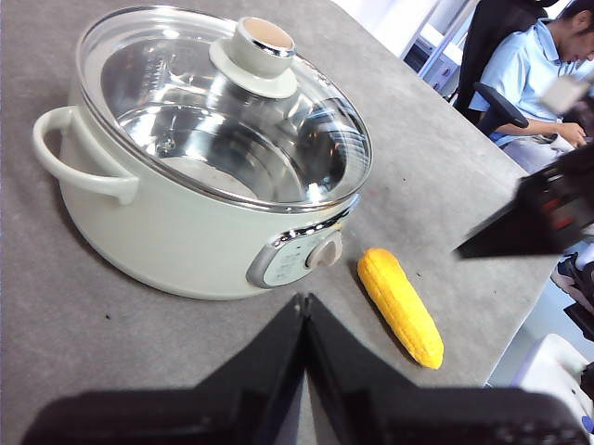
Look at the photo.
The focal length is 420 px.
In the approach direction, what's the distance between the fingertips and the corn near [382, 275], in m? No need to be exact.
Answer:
0.28 meters.
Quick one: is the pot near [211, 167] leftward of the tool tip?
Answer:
Yes.
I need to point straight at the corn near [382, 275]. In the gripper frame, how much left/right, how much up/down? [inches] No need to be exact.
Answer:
Right by 3 inches; down by 5 inches.
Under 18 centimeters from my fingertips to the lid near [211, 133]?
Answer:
No.
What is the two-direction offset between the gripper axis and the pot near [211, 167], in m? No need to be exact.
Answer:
Left by 0.10 meters; down by 0.03 meters.
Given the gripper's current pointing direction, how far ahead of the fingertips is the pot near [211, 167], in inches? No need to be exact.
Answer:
13 inches.
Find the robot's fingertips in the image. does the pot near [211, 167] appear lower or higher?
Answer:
Higher.
